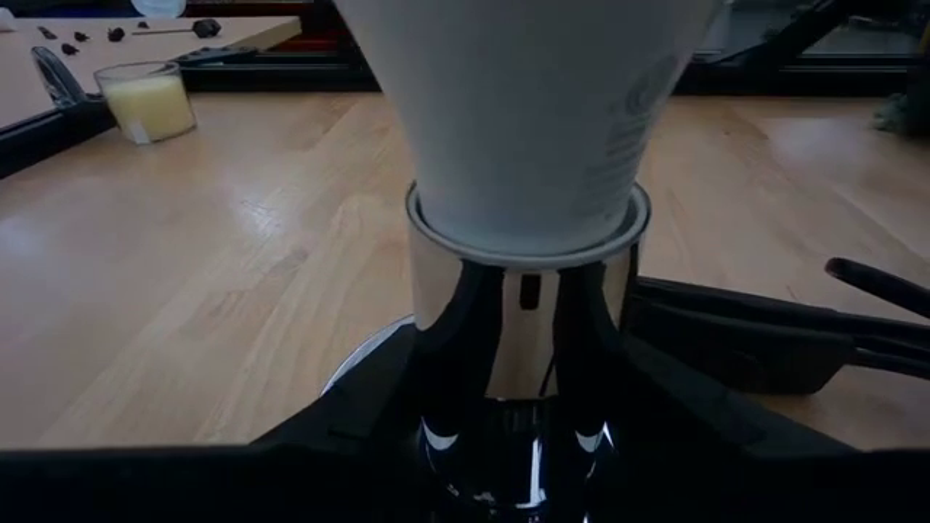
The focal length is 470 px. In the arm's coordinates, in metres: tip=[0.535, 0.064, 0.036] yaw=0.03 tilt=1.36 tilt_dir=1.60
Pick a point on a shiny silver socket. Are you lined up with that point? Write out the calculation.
Shiny silver socket: pixel (523, 311)
Spot straight below the gripper: (507, 453)
Error right in the picture ≈ -0.001 m
Error up in the picture ≈ -0.023 m, ignoring height (the point only appears above the landing spot because of the viewpoint)
Picture right, in the arm's axes = (cos(yaw), sin(yaw)) = (cos(0.03), sin(0.03)) = (1.000, 0.030)
Picture up, in the arm's axes = (-sin(yaw), cos(yaw)) = (-0.030, 1.000)
Move = error right × picture right + error up × picture up = -0.001 × (1.000, 0.030) + (-0.023) × (-0.030, 1.000) = (0.000, -0.023) m
Target = tip + move = (0.535, 0.064) + (0.000, -0.023) = (0.535, 0.041) m
Distance to move = √(0.000² + (-0.023)²) = 0.023 m
Lined up (within 0.02 m)? 0.023 ≥ 0.02, so no
